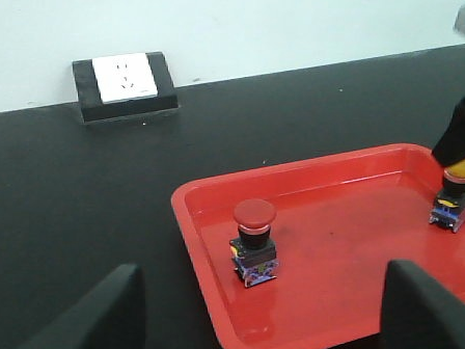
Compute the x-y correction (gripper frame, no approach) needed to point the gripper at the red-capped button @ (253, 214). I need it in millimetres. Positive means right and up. [-9, -132]
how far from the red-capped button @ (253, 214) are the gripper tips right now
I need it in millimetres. 332
